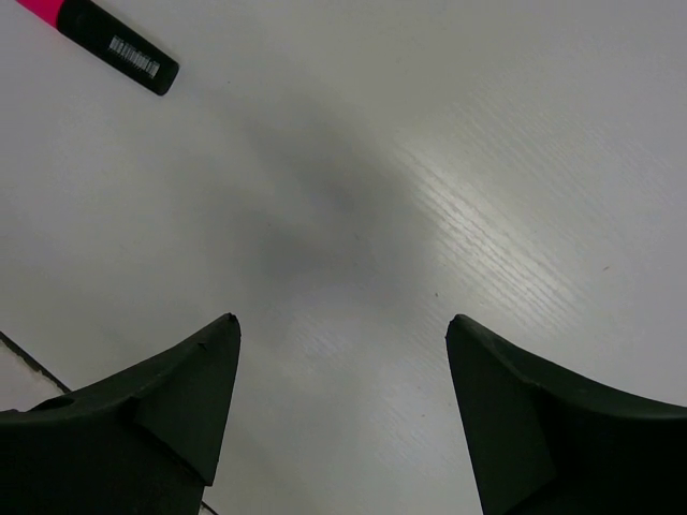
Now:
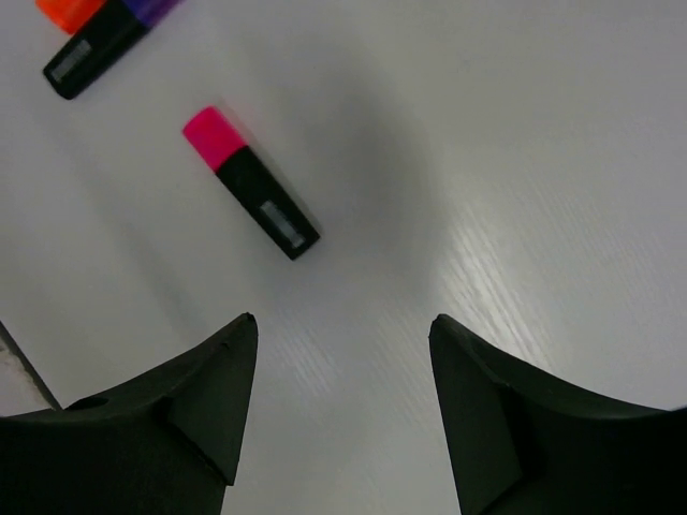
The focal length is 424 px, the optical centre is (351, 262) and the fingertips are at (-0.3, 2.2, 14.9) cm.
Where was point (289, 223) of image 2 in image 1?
[140, 54]
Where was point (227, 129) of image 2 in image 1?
out of view
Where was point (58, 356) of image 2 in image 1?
out of view
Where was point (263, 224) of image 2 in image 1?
[116, 64]
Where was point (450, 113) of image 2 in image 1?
out of view
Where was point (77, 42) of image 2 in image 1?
out of view
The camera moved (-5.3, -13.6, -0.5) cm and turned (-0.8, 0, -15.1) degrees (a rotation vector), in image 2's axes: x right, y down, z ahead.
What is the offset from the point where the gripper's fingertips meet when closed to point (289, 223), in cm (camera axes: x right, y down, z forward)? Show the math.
Match in image 1: (140, 54)
Lens distortion: small
With the camera's turn undone = (140, 54) rotated by (0.8, 0, 15.1) degrees = (201, -2)
Disparity in y = -2 - 223 = -225 px
Pixels from centre = -2 - 262 = -264 px
Depth = (focal length · move down - pixels from centre · move ahead) / disparity = (424 · (-13.6) - (-264) · (-0.5)) / (-225) = (-5766.4 - 132) / (-225) = -5898.4 / (-225) = 26.2 cm
Right of the camera = (x - centre x) · depth / focal length = (289 - 351) · 26.2 / 424 = -3.8 cm
Down from the camera = (y - centre y) · depth / focal length = (223 - 262) · 26.2 / 424 = -2.4 cm
Offset = (right, down, depth) - fingertips = (-3.8, -2.4, 26.2) - (-0.3, 2.2, 14.9) = (-3.5, -4.6, 11.3) cm
If I closed now, would that point be between the fingertips? no
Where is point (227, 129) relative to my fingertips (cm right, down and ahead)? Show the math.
Match in image 1: out of view, so can't triangulate
Estimated depth ≈ 25.4 cm
Right of the camera ≈ -7.5 cm
Down from the camera ≈ -8.1 cm
Offset = (right, down, depth) - fingertips = (-7.5, -8.1, 25.4) - (-0.3, 2.2, 14.9) = (-7.2, -10.3, 10.5) cm
If I closed now, would that point be between the fingertips? no
